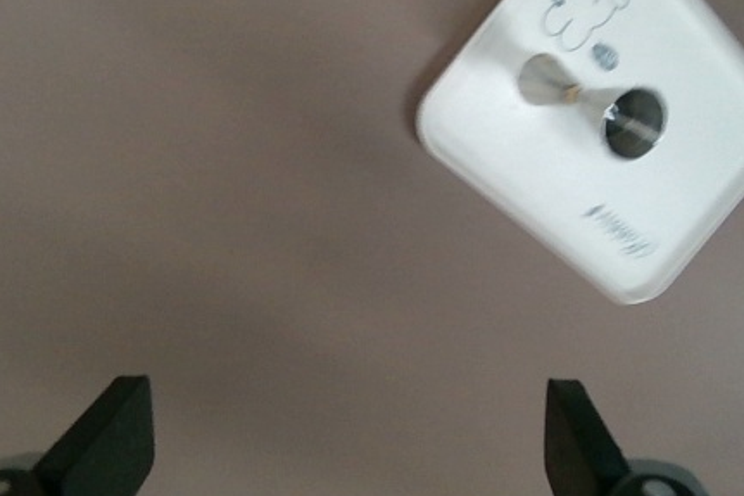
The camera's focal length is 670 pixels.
> I'm trying to aim at the metal jigger seen at 629,116 — tell me the sideways and up/down shift. Use m.
right: 0.155 m and up: 0.071 m
> Robot self-check: advance 0.2 m in gripper direction; still short of the metal jigger seen at 629,116? Return a boolean.
true
